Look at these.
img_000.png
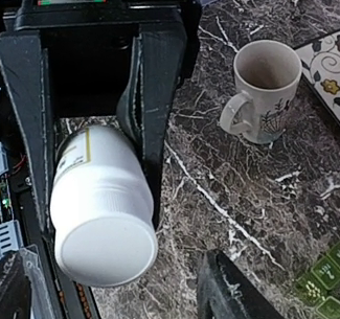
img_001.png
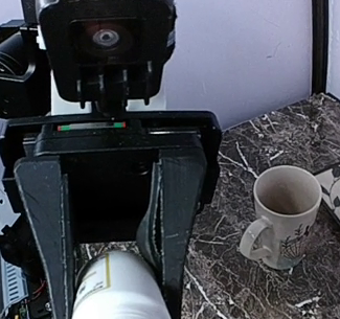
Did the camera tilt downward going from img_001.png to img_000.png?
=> yes
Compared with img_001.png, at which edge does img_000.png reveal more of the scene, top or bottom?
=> bottom
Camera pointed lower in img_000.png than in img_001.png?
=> yes
